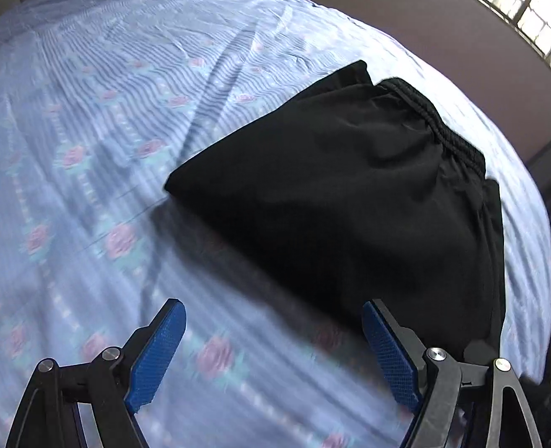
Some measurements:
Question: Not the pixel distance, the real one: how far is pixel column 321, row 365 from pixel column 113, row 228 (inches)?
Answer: Around 6.2 inches.

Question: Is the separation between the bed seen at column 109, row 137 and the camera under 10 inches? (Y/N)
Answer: Y.

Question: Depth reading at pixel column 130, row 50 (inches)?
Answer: Around 9.6 inches.

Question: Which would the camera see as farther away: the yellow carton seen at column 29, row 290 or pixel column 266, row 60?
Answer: I can't answer that: there isn't a yellow carton in the photo.

